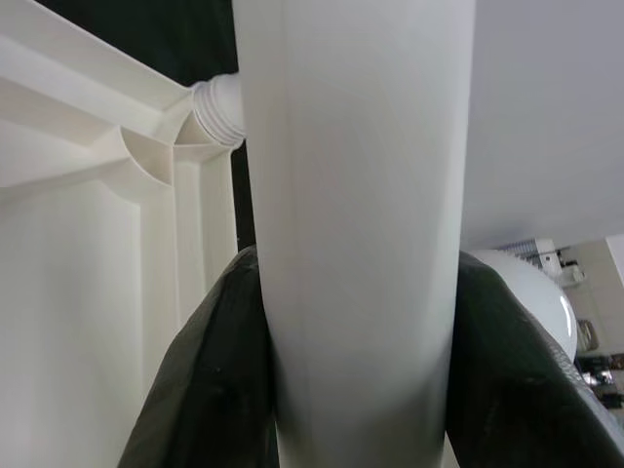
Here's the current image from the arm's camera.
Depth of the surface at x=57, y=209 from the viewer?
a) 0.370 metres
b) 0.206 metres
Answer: b)
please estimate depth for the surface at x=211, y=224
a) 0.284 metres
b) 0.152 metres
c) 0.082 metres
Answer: a)
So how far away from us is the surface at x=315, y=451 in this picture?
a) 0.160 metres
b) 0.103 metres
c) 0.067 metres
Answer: c)
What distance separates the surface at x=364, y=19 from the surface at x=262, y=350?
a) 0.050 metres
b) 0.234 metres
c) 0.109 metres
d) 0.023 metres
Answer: a)
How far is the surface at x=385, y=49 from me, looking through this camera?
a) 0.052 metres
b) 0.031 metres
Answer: a)
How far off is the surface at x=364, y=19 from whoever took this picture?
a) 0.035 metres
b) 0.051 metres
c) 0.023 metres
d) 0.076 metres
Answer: b)
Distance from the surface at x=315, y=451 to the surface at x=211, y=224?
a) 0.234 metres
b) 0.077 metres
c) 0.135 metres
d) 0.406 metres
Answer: a)
